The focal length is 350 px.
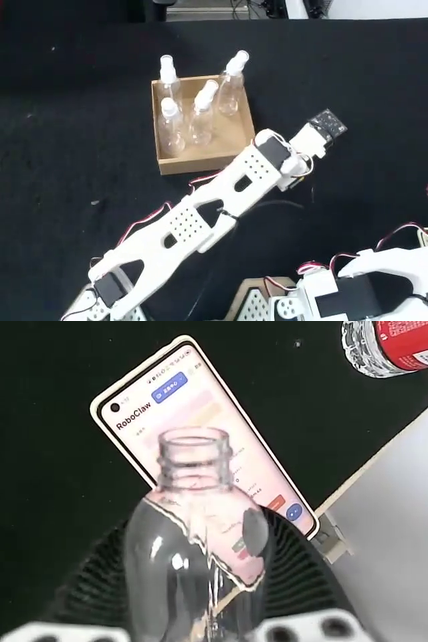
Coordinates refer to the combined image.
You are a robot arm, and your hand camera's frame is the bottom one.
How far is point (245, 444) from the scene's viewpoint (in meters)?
0.238

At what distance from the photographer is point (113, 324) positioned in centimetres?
20.6

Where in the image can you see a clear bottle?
(196, 522)

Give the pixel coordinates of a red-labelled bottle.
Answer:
[410,326]

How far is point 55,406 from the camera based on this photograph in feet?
0.659

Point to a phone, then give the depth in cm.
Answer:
(134,400), 21.2 cm

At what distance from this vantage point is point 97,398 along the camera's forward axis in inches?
8.10

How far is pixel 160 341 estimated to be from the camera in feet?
0.699

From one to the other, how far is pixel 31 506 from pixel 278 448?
0.535ft

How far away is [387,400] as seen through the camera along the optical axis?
27.2 cm

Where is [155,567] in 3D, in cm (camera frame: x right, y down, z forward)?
(-1.6, 2.4, 9.8)

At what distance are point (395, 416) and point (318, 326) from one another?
0.312 ft

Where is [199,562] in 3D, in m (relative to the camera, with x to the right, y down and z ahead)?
(-0.004, 0.022, 0.097)

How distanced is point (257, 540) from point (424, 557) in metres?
0.368

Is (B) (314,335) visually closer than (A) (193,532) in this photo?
No

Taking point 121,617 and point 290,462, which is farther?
point 290,462

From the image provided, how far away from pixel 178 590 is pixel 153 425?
0.138 m

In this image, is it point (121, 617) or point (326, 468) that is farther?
point (326, 468)

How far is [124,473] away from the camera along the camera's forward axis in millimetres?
215

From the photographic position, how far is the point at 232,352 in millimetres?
230
